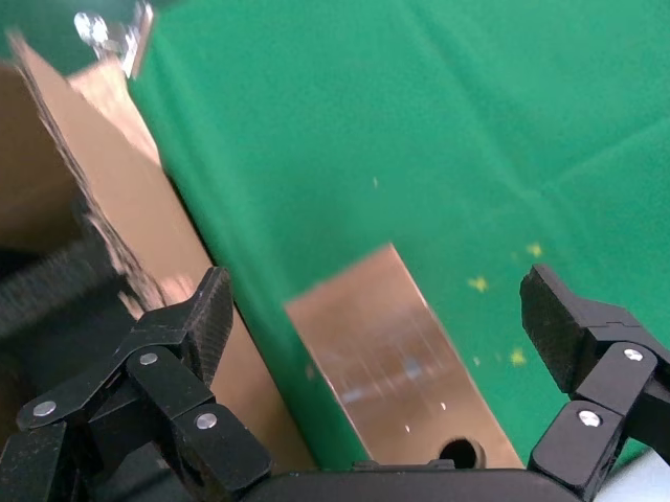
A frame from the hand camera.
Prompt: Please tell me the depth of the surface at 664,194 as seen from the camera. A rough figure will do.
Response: About 436mm

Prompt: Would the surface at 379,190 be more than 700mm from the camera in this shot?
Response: Nope

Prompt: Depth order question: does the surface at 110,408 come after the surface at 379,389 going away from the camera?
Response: Nope

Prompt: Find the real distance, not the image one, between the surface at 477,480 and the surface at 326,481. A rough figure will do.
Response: About 24mm

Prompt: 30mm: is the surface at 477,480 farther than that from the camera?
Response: Yep

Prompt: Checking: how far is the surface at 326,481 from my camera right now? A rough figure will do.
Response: About 72mm

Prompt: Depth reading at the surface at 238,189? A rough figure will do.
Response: About 416mm

